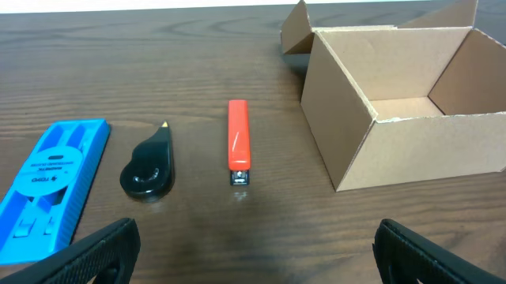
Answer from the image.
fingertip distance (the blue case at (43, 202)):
21.0 cm
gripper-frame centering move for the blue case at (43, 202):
left by 17.5 cm and down by 6.5 cm
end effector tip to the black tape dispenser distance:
16.7 cm
